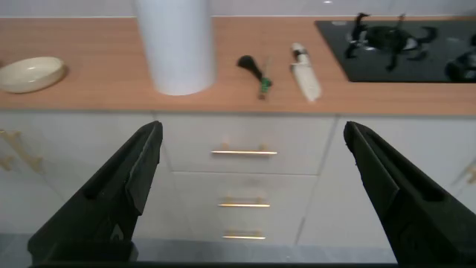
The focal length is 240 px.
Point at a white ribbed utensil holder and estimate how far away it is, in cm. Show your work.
Location: (176, 45)
Edges: (145, 49), (213, 43)
Apparent size = √((213 - 145)² + (49 - 43)²) = 68 px
Real size ≈ 12.7 cm
Distance from the camera = focal length × real size / apparent size = 240 × 12.7 / 68 = 44.8 cm
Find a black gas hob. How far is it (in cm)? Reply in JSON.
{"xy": [393, 48], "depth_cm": 62.8}
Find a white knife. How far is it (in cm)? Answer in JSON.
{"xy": [305, 72], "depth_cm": 53.7}
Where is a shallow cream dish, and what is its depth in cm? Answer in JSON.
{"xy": [30, 73], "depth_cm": 57.2}
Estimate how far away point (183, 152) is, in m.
0.586
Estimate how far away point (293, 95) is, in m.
0.492
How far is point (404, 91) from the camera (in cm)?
50.2
